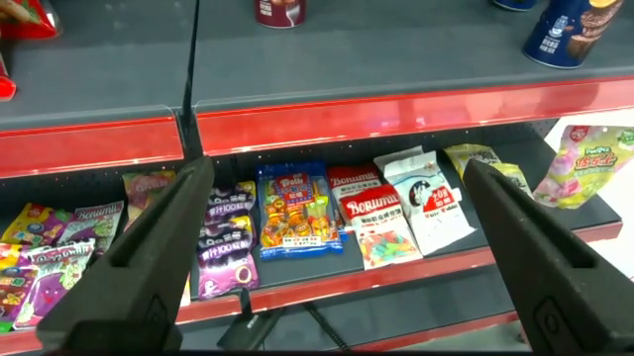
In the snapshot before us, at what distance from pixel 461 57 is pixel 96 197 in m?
0.801

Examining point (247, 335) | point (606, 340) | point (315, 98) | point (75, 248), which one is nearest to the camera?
point (606, 340)

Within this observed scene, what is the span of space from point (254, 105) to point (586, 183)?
0.784 metres

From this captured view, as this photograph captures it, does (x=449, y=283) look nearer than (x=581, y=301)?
No

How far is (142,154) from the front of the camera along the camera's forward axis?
297mm

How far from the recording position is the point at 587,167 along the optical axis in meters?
0.692

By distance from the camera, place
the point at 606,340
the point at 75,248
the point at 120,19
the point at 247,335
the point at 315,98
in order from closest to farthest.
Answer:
the point at 606,340 < the point at 315,98 < the point at 120,19 < the point at 75,248 < the point at 247,335

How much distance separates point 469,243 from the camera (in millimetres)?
686

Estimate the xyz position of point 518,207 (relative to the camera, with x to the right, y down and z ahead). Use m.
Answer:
(0.067, 0.007, 0.106)

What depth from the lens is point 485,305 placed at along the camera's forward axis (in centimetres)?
99.3

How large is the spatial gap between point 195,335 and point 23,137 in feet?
2.512

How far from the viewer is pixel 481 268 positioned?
3.468ft

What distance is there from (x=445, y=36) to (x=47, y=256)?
789 mm

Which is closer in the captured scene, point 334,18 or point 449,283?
point 334,18

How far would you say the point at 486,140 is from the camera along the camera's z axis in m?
0.867

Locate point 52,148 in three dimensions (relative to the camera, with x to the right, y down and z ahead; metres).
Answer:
(-0.234, -0.033, 0.286)

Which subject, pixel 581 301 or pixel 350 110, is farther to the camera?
pixel 350 110

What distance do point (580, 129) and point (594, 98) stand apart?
0.380 meters

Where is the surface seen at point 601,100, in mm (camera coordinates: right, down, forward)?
(325, -98, 365)

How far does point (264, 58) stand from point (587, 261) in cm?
34.1

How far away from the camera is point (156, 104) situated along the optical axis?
29.4cm

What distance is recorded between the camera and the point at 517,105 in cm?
35.0

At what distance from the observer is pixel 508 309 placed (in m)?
0.986
